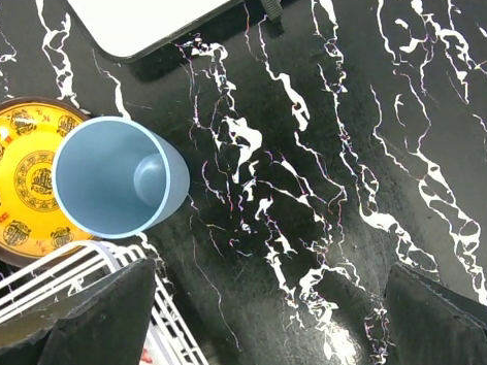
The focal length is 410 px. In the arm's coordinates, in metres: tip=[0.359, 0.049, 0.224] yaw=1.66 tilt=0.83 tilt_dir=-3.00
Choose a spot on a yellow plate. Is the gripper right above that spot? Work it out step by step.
Yellow plate: pixel (6, 205)
Where the gripper would land: (285, 232)
Gap right in the image ≈ -0.254 m
Gap up in the image ≈ 0.026 m
Image right, in the arm's axes = (cos(yaw), sin(yaw)) = (cos(1.66), sin(1.66)) = (-0.089, 0.996)
Image up, in the arm's axes = (-sin(yaw), cos(yaw)) = (-0.996, -0.089)
Move = gap right × image right + gap up × image up = -0.254 × (-0.089, 0.996) + 0.026 × (-0.996, -0.089) = (-0.003, -0.255) m
Target = tip + move = (0.359, 0.049) + (-0.003, -0.255) = (0.356, -0.206) m
Distance to move = √((-0.003)² + (-0.255)²) = 0.255 m
Lined up (within 0.02 m)? 0.255 ≥ 0.02, so no
